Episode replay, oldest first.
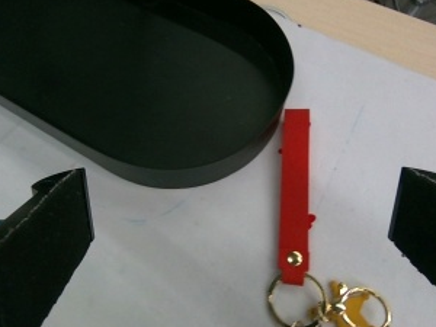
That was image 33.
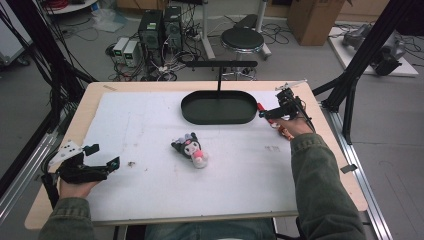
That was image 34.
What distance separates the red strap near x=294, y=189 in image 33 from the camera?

The camera is 0.186 m from the red strap near x=294, y=189 in image 33.

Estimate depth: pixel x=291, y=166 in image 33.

Pixel x=291, y=166 in image 33 sits about 0.192 m away.

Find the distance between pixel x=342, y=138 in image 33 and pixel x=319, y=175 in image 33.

Around 0.033 m, point to point.

